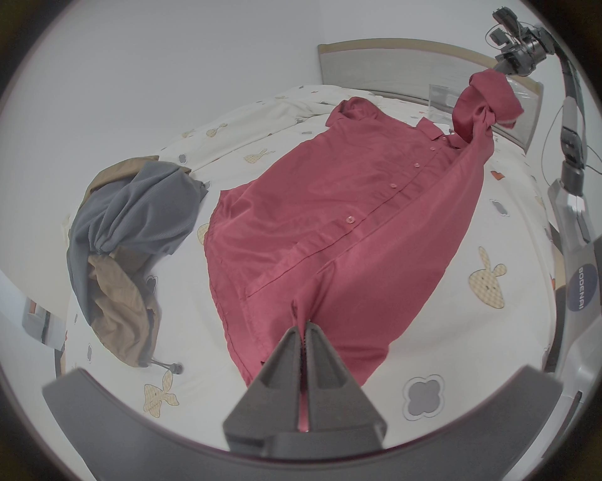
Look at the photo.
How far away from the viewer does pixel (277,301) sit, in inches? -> 5.9 inches
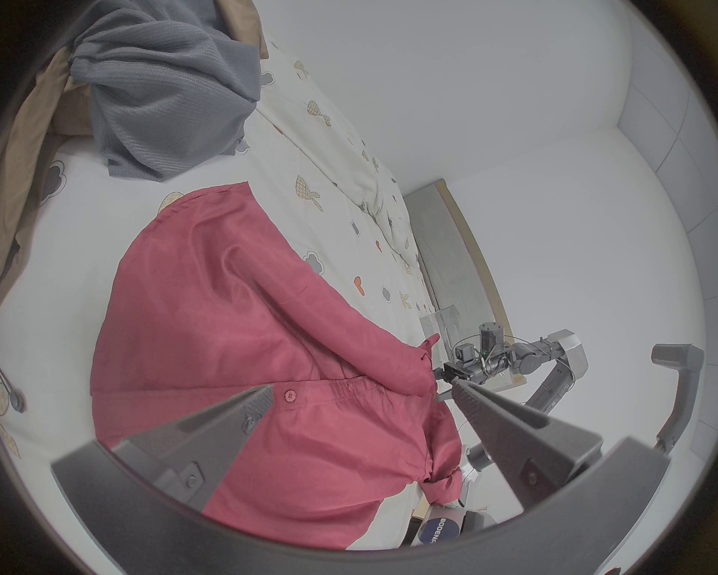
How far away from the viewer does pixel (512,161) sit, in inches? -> 45.8 inches
